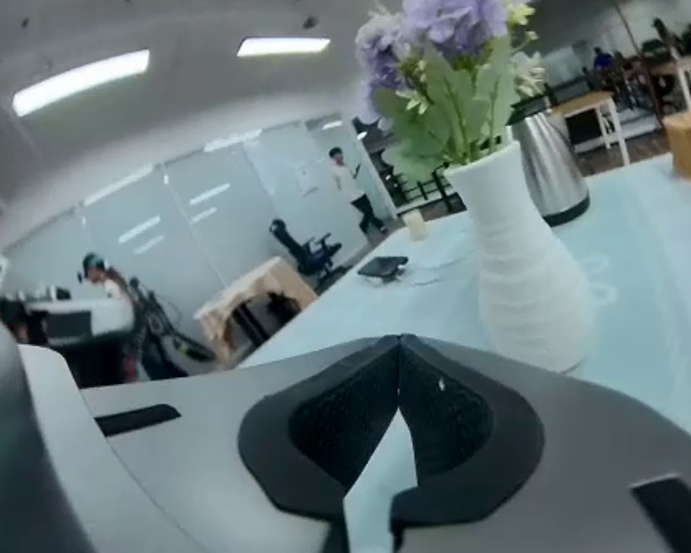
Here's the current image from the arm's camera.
Quick one: the spot at pixel column 421, row 262 nearer the lens than the spot at pixel column 320, row 57? Answer yes or no.

yes

Point to the vase.

column 531, row 277

What is the depth value of the spot at pixel column 289, row 214 in m? Leave out the unit.

3.53

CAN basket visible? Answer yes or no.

no

